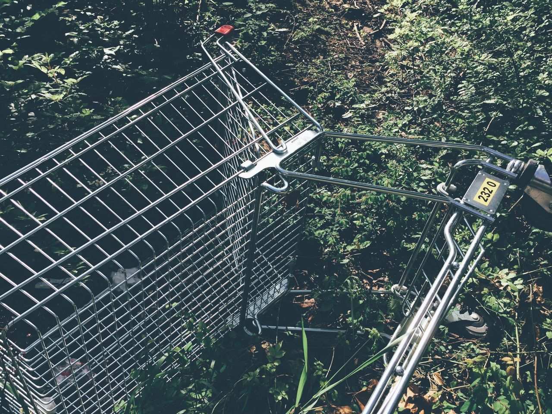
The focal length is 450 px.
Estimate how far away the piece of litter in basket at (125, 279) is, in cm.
254.7
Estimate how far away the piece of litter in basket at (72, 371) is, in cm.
231.2
